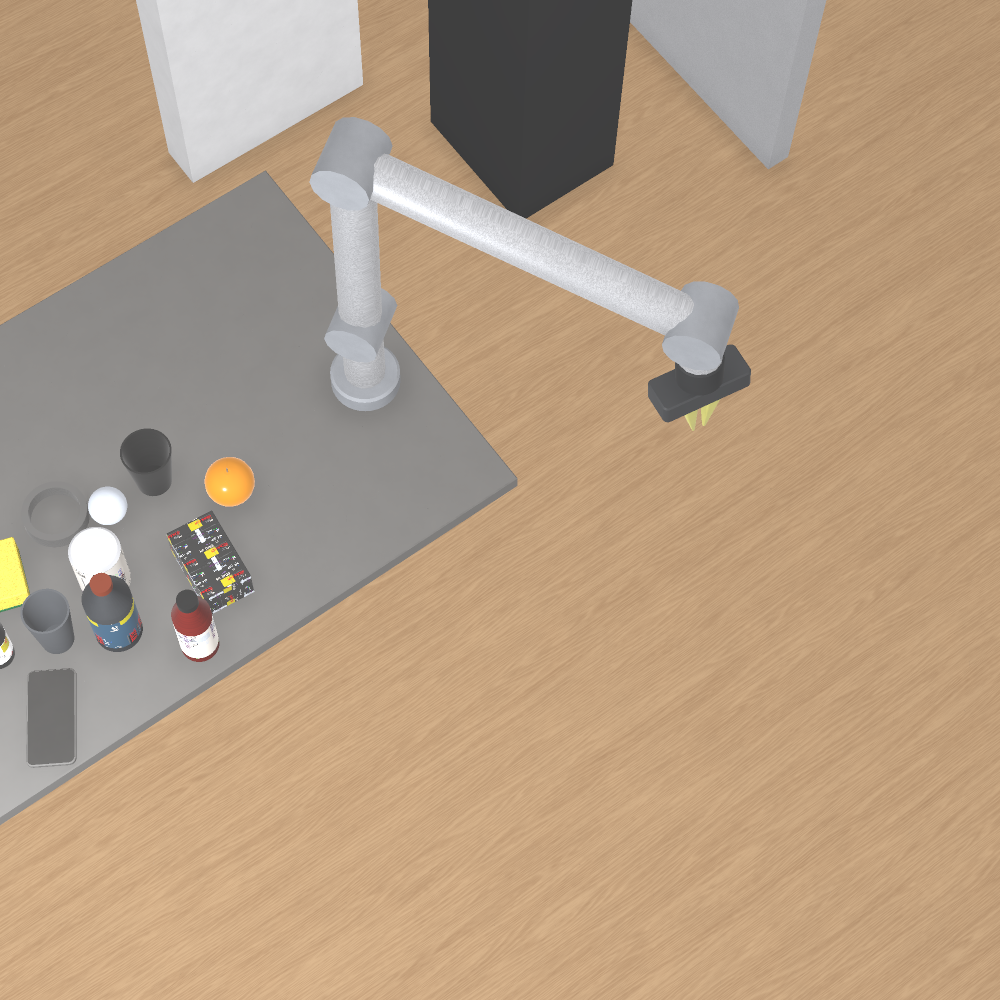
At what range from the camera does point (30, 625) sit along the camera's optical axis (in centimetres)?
295.2

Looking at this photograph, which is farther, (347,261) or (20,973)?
(20,973)

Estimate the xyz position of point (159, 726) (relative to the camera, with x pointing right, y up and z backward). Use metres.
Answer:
(-0.627, -0.417, -3.867)

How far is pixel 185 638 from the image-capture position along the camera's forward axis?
2.926m

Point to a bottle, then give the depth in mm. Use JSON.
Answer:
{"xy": [194, 626], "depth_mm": 2895}

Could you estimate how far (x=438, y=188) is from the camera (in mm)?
2675

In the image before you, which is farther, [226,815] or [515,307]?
[515,307]

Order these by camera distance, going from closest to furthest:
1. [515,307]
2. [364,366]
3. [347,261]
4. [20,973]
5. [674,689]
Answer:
[347,261] → [364,366] → [20,973] → [674,689] → [515,307]

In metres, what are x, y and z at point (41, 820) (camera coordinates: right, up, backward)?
(-0.827, -0.578, -3.786)

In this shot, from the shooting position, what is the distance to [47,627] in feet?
9.895

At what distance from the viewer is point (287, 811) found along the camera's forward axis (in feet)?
12.472

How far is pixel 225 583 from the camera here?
2.990 meters

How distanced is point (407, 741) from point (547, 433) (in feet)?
2.271

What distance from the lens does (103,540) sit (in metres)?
2.963

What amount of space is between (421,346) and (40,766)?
154.0 centimetres

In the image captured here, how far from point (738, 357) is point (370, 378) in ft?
1.898

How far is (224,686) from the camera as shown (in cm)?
390.3

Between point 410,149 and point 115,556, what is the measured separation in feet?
5.653
